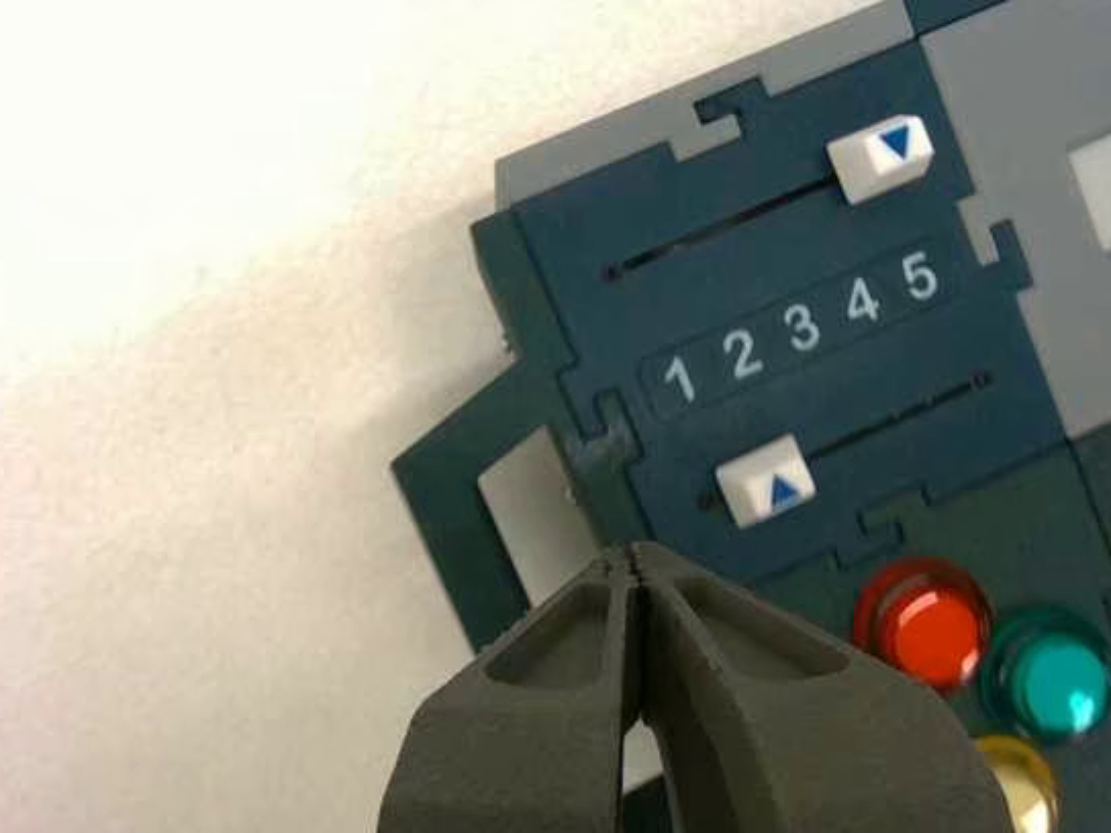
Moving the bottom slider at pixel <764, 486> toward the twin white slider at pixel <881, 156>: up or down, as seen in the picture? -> up
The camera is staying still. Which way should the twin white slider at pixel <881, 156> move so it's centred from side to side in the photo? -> left
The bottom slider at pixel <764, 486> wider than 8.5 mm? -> yes
